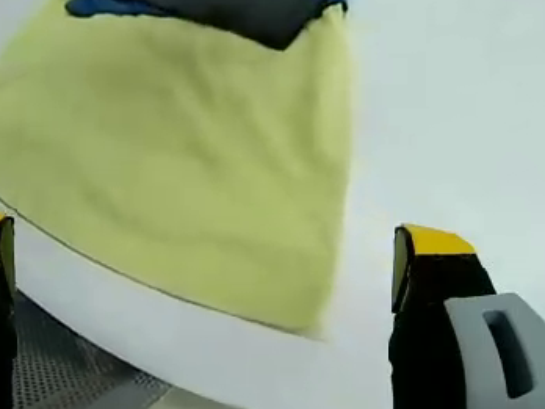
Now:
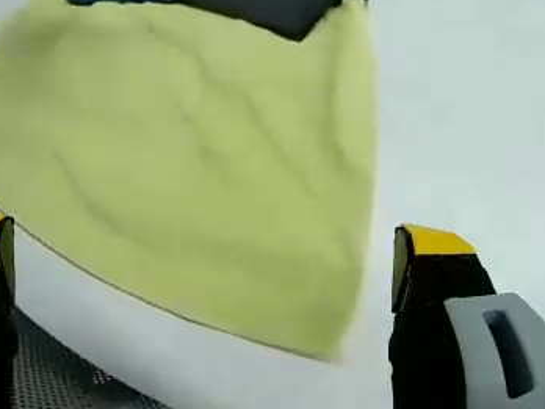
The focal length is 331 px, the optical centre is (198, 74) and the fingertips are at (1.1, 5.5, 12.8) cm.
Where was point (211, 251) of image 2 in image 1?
[203, 239]
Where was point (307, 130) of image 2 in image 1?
[289, 134]
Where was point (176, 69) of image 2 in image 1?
[170, 78]
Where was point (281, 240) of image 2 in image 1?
[264, 228]
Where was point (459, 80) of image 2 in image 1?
[433, 85]
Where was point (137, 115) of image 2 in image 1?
[134, 119]
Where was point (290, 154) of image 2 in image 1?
[273, 154]
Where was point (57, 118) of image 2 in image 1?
[61, 122]
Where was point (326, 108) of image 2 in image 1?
[306, 114]
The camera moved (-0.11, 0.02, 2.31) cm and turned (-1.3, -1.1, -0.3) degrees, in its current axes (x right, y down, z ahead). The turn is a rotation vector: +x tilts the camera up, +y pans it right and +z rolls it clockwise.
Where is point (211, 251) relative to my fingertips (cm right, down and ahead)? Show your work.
Match in image 1: (203, 239)
Lens distortion: too large to triangulate
Estimated depth ≈ 14.5 cm
Right of the camera ≈ 0.6 cm
Down from the camera ≈ 8.6 cm
Offset = (right, down, depth) - fingertips = (0.6, 8.6, 14.5) - (1.1, 5.5, 12.8) = (-0.5, 3.1, 1.7) cm
Would the fingertips close on that exact spot? no
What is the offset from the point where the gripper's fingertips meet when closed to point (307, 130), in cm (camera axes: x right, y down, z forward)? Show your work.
Match in image 1: (289, 134)
Lens distortion: too large to triangulate
Estimated depth ≈ 17.6 cm
Right of the camera ≈ 6.1 cm
Down from the camera ≈ 3.1 cm
Offset = (right, down, depth) - fingertips = (6.1, 3.1, 17.6) - (1.1, 5.5, 12.8) = (5.0, -2.4, 4.8) cm
Would the fingertips close on that exact spot? no
